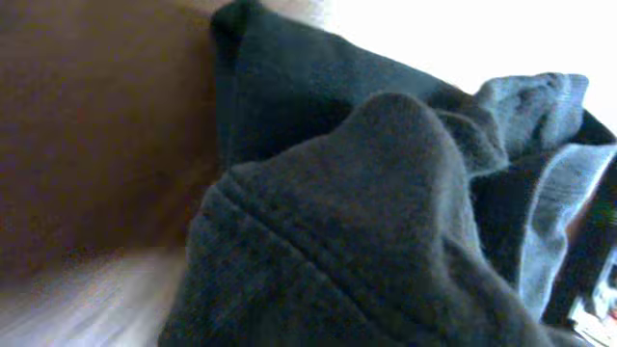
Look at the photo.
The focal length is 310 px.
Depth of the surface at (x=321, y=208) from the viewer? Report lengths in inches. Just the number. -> 2.6
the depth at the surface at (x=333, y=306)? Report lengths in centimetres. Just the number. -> 5.5
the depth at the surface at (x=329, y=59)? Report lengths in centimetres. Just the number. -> 9.9
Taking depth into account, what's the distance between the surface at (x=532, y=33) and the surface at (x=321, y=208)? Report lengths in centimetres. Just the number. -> 21.2
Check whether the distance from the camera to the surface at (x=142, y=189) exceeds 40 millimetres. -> Yes.
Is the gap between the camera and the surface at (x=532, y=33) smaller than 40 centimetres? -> Yes.
